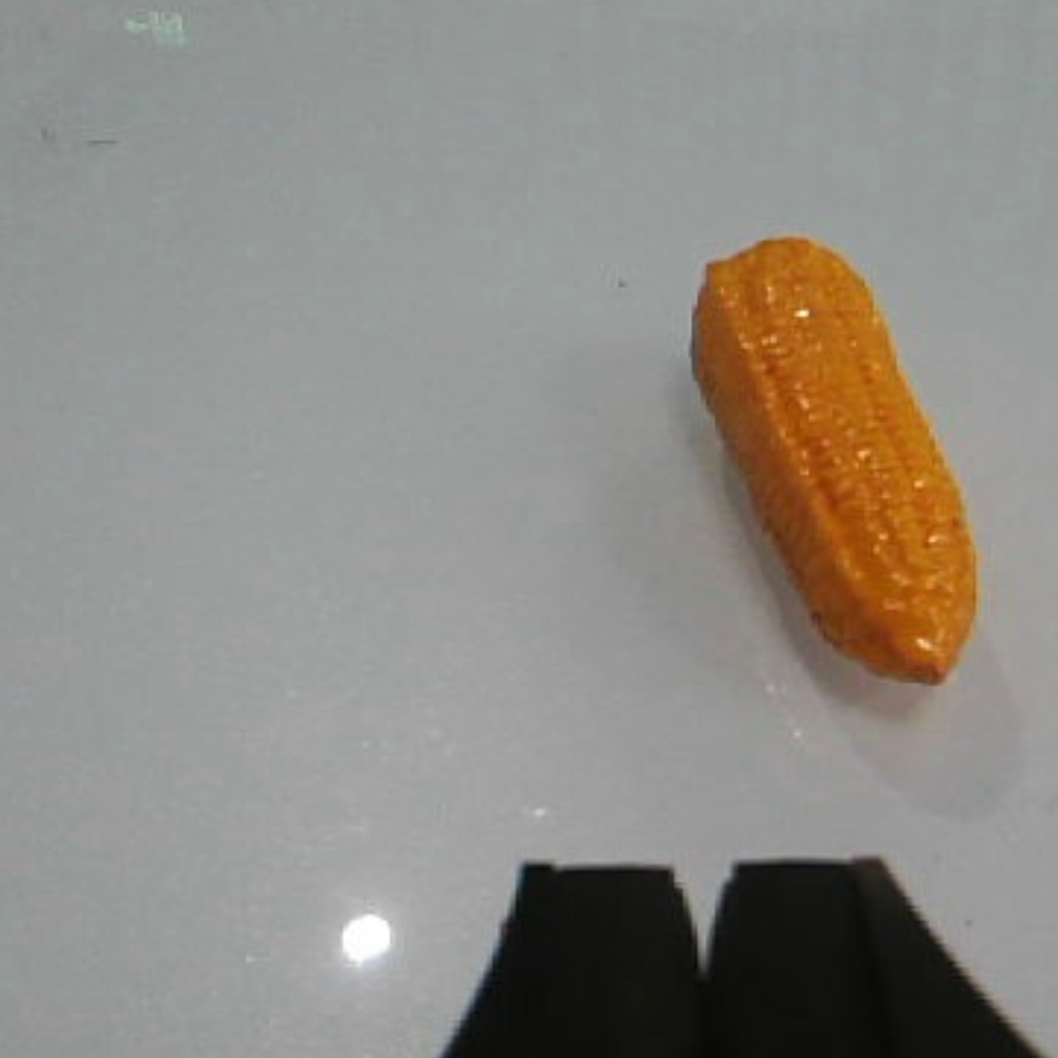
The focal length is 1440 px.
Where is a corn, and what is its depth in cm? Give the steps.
Location: (819, 417)
Edge pixels: (755, 504), (926, 427)
Apparent span = sqrt((926 - 755)^2 + (504 - 427)^2) = 188 px
Real span: about 4.0 cm
Depth = focal length * real span / apparent span = 1440 * 4.0 / 188 = 30.6 cm
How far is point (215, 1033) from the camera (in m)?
0.25
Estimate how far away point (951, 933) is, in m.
0.26
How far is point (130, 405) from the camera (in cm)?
37.6
